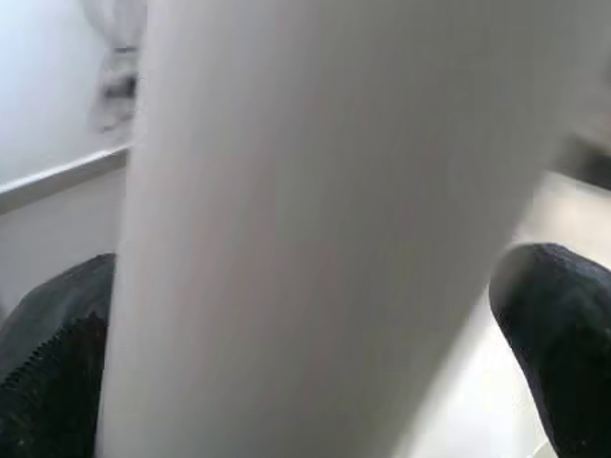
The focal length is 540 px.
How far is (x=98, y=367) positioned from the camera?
70 mm

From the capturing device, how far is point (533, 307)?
0.281ft

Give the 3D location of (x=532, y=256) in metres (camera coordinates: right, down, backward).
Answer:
(0.037, 0.005, -0.091)

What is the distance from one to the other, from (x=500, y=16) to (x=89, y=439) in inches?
2.68

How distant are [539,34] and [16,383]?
0.068 meters

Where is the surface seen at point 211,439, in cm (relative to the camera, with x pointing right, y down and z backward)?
(-1.1, 2.4, -6.2)

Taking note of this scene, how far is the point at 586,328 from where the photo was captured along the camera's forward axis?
7.5cm

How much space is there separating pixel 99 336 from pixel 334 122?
0.042 metres

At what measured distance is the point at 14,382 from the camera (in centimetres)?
6.0

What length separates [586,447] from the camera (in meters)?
0.075

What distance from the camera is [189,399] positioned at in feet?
0.201

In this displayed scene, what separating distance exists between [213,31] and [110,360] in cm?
4.3

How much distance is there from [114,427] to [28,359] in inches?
0.55

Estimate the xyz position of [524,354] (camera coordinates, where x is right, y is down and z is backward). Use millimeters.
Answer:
(35, 20, -88)

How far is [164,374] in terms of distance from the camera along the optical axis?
0.062 m

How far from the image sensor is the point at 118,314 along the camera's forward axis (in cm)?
6.7

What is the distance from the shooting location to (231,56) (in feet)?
0.177
